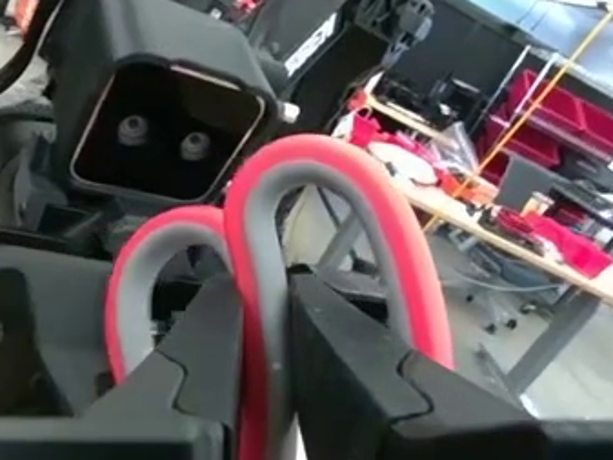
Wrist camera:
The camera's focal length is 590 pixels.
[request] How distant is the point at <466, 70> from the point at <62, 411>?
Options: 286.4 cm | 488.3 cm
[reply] 488.3 cm
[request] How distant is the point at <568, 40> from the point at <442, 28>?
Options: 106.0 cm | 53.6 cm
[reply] 106.0 cm
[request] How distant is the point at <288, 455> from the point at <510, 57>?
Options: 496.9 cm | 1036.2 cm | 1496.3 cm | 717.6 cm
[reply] 496.9 cm
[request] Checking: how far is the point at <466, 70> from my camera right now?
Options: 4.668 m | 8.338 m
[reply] 4.668 m
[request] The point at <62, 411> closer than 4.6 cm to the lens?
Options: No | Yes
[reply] No
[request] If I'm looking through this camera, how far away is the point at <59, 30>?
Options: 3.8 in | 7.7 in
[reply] 7.7 in
